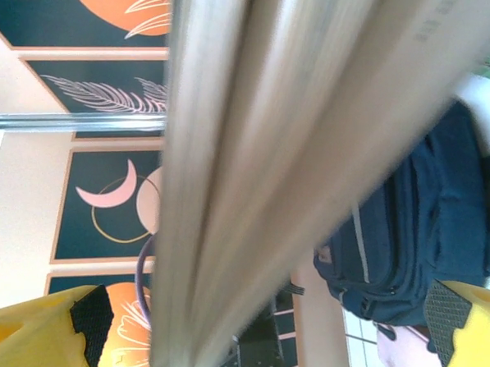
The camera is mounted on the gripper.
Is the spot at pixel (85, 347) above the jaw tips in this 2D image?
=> No.
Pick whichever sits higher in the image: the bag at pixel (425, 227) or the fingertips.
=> The bag at pixel (425, 227).
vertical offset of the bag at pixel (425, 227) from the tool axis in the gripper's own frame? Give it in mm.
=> Down by 118 mm.
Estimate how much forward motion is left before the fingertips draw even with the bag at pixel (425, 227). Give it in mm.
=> Approximately 208 mm.
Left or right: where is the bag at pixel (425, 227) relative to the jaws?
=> right
